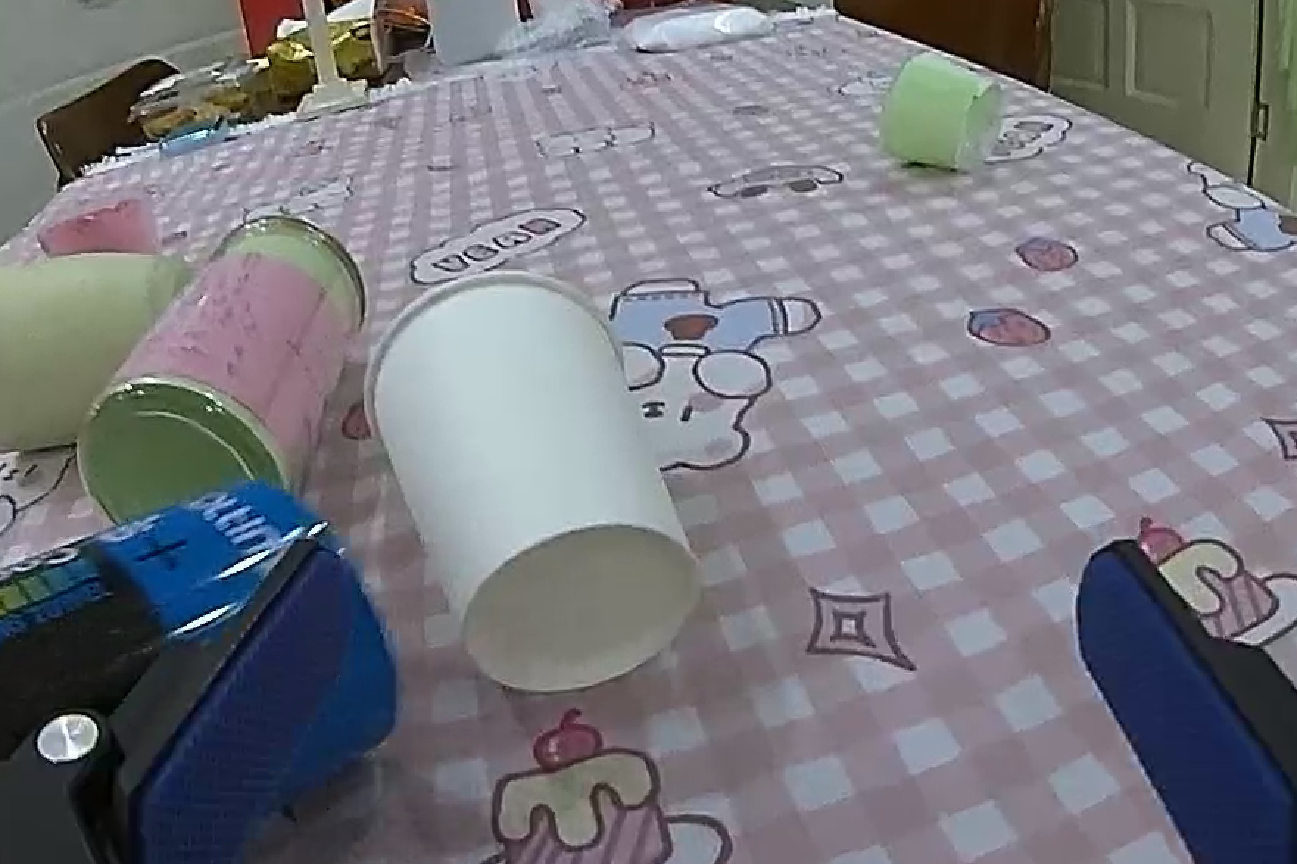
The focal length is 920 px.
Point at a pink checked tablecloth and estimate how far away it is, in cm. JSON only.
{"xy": [1012, 452], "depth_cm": 25.3}
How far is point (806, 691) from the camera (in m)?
0.19
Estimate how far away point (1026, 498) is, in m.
0.23
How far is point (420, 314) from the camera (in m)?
0.22
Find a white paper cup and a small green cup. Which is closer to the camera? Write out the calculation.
White paper cup: at (533, 484), depth ≈ 17.7 cm
Small green cup: at (939, 114), depth ≈ 44.3 cm
Comparison: 17.7 < 44.3
Closer to the camera: white paper cup
